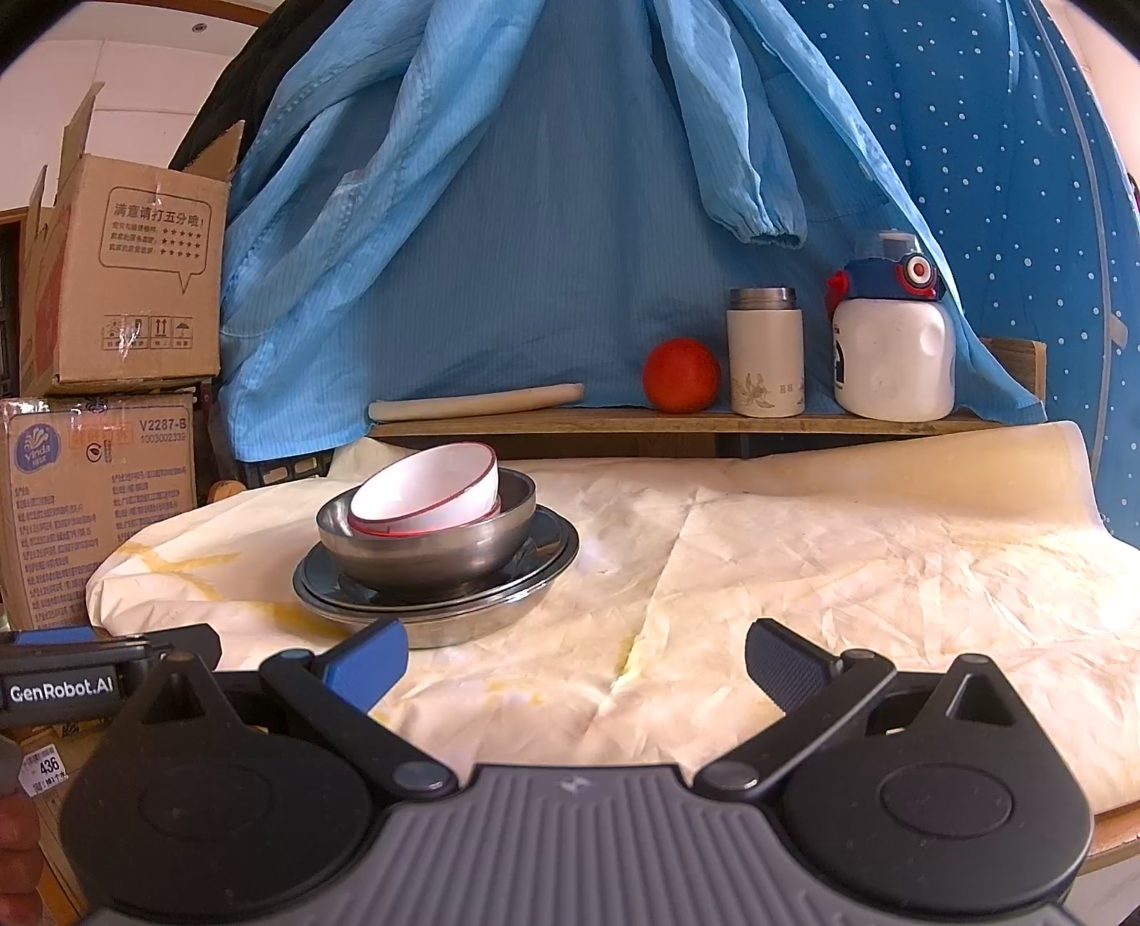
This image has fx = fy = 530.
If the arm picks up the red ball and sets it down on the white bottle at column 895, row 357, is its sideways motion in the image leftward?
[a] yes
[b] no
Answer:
b
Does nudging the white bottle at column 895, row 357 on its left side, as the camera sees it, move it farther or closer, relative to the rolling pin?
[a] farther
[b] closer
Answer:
a
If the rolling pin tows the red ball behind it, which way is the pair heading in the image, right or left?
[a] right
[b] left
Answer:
b
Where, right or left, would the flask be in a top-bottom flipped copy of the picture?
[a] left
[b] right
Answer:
b
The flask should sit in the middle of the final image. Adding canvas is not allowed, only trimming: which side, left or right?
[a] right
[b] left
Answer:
b
